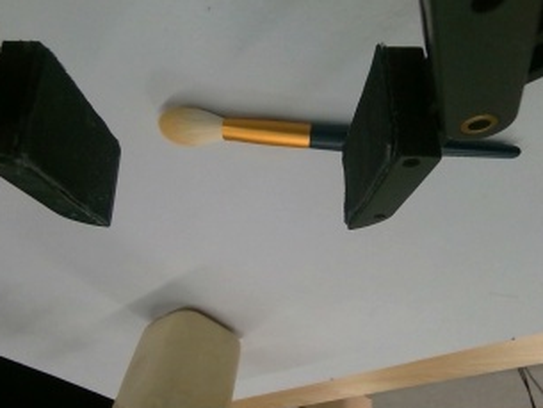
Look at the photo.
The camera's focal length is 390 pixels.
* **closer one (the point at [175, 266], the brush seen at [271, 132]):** The brush seen at [271, 132].
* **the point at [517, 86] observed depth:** 6.0 cm.
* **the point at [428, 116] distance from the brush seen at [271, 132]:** 13.2 cm.
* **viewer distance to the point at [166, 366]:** 32.0 cm.
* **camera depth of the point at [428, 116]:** 7.2 cm.
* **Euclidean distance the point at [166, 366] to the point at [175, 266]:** 8.4 cm.
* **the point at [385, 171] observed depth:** 7.6 cm.
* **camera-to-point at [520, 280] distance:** 26.8 cm.
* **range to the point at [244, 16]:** 16.9 cm.
